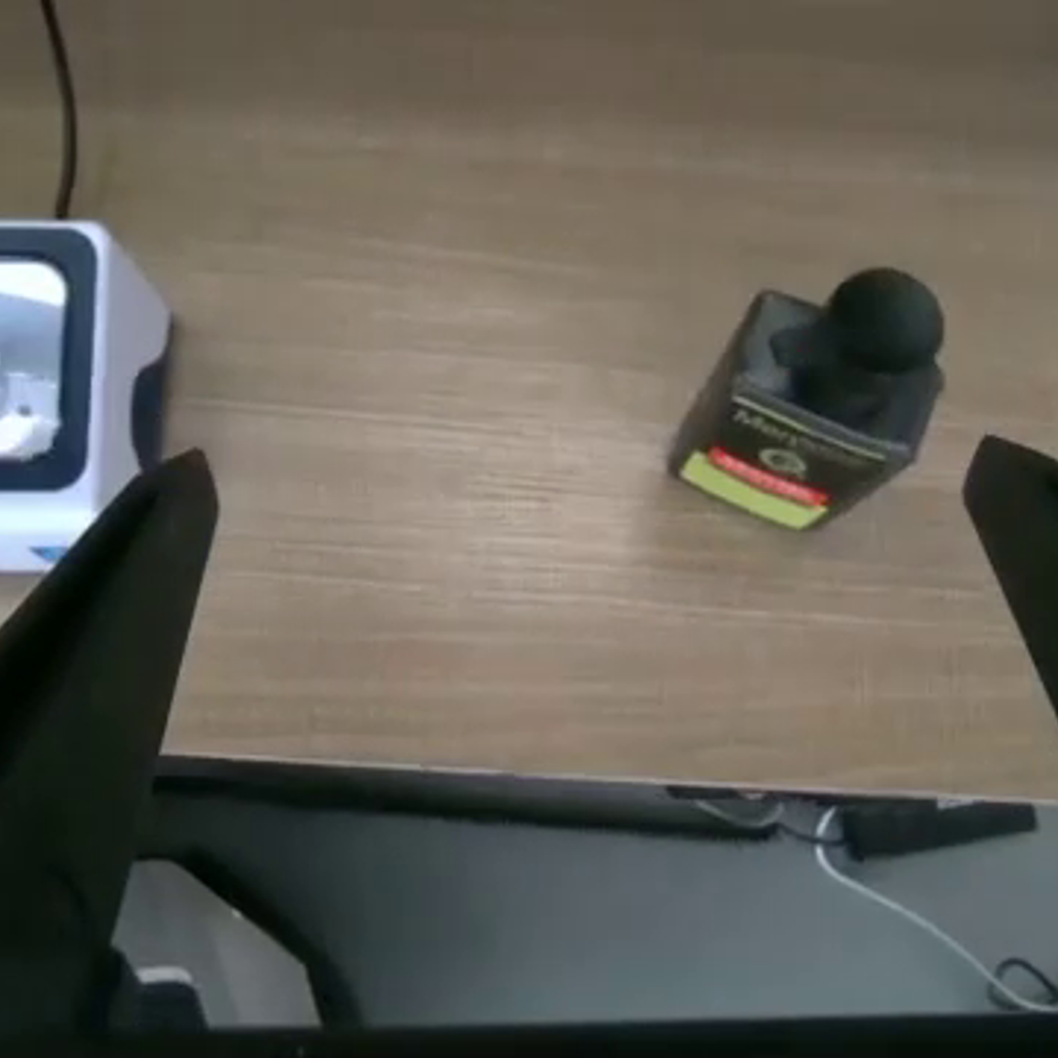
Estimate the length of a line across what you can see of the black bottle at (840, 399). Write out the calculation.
Actual size ≈ 6.2 cm
Edges: (731, 345), (920, 440)
Size in pixels = √((920 - 731)² + (440 - 345)²) = 212 px
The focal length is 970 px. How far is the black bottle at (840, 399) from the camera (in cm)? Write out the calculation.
Distance from the camera = focal length × actual size / size in pixels = 970 × 6.2 / 212 = 28.4 cm
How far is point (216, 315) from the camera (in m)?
0.40
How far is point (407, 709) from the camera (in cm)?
35.8
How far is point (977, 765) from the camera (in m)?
0.36
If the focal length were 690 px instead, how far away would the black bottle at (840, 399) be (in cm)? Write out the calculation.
Distance from the camera = focal length × actual size / size in pixels = 690 × 6.2 / 212 = 20.2 cm
